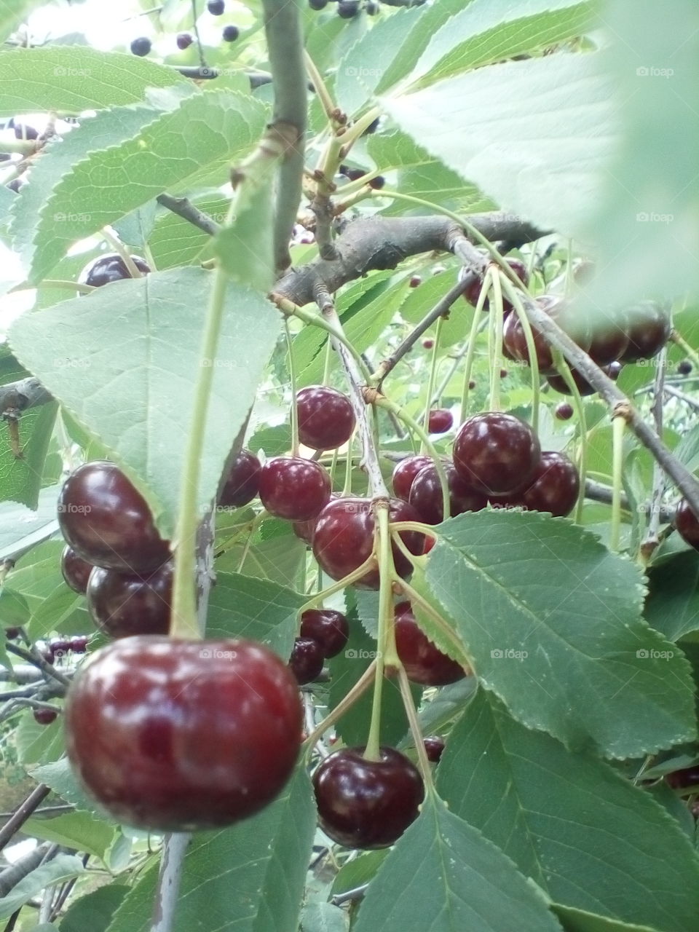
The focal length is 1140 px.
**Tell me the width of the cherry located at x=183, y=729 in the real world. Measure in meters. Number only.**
0.021

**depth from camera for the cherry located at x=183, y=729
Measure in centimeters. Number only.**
10.1

